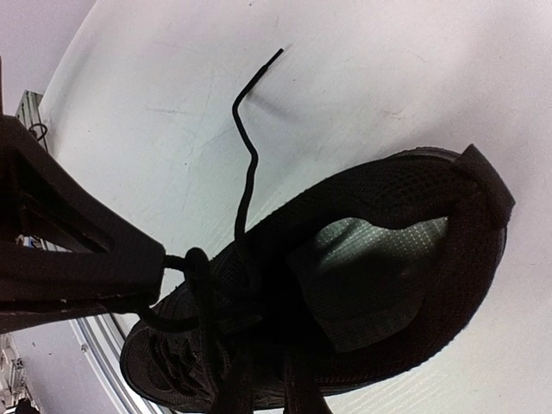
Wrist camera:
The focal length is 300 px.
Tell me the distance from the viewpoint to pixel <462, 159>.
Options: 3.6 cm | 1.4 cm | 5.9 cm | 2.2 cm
5.9 cm

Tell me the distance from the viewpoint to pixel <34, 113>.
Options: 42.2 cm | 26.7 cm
42.2 cm

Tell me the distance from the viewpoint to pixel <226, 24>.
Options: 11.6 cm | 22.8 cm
22.8 cm

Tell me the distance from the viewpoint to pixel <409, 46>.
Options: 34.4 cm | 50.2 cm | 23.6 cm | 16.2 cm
16.2 cm

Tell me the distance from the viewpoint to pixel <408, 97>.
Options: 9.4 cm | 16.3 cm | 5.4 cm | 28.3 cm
16.3 cm

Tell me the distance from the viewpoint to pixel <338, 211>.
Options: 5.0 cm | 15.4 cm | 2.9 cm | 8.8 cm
8.8 cm

